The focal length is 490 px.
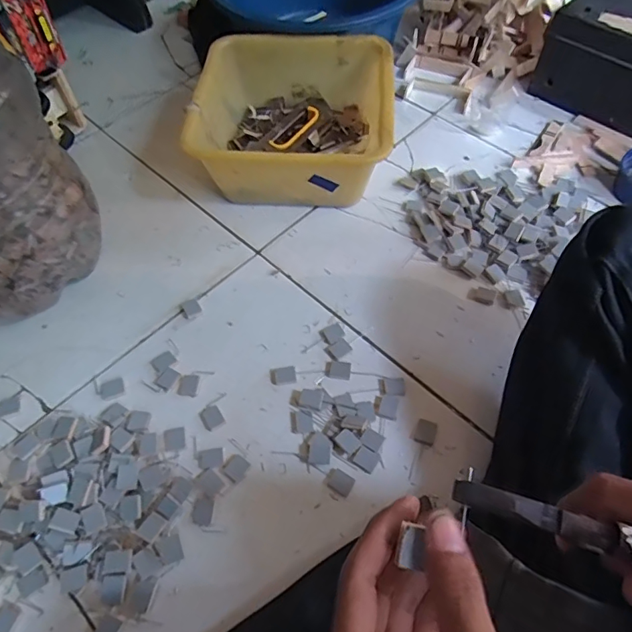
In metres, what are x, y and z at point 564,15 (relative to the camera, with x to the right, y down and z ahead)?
(0.367, -0.445, 0.722)

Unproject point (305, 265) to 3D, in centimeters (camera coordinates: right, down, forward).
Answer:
(-1.4, -6.8, 65.7)

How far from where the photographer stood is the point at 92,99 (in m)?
0.895

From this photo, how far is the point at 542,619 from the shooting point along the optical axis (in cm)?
34.8

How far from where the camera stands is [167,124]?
80.7 centimetres

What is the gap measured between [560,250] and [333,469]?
400mm

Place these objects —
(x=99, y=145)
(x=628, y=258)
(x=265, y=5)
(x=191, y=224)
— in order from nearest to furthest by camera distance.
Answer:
(x=628, y=258), (x=191, y=224), (x=99, y=145), (x=265, y=5)

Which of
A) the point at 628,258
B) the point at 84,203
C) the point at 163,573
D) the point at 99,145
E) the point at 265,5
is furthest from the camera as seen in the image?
the point at 265,5

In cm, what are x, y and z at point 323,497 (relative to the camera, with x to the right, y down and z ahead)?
(0.8, 18.7, 50.3)

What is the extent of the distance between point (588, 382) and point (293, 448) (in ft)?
0.960

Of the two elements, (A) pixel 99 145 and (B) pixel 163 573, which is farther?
(A) pixel 99 145

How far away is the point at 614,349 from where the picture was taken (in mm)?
390

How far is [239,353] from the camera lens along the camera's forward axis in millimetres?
589

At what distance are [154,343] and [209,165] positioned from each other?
23.9 centimetres

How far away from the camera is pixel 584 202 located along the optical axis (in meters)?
0.691

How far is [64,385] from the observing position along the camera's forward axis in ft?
1.873

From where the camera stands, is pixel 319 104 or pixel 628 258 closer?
pixel 628 258

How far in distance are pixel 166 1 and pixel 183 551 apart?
1085mm

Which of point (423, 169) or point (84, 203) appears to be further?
point (423, 169)

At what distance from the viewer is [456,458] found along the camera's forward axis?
1.715 ft

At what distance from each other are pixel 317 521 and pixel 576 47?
2.492ft

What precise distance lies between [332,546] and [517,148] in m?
0.637

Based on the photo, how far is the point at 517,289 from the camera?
2.055 ft
